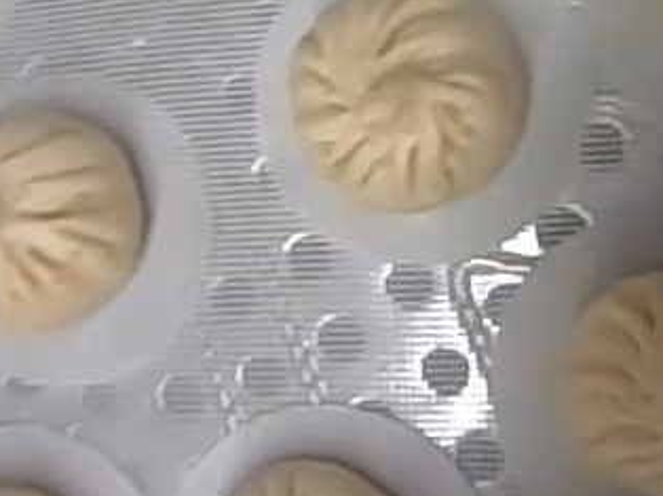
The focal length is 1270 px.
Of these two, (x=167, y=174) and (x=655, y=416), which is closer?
(x=655, y=416)

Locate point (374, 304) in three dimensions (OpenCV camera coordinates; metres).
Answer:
(0.013, 0.017, 0.389)

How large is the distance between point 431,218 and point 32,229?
11.9cm

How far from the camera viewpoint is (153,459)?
1.292ft

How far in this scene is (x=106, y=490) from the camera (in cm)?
39.5

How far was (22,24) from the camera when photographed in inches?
16.07

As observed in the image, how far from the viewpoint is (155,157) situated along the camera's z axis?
0.394 meters

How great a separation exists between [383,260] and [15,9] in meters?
0.147

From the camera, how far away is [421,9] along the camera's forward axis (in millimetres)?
344

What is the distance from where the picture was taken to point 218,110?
0.395 m

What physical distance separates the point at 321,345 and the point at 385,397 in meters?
0.024

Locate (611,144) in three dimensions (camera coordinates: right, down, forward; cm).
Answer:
(8.0, -3.0, 37.7)

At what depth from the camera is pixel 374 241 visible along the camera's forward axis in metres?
0.389

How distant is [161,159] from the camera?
0.394 m

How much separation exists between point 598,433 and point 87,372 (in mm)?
160

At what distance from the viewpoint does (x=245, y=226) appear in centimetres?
39.2

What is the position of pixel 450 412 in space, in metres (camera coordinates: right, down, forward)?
(0.034, 0.048, 0.383)

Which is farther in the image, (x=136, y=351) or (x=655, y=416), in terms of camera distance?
(x=136, y=351)

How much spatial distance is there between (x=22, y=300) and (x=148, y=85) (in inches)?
3.20

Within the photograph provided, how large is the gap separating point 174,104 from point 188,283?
0.186 feet
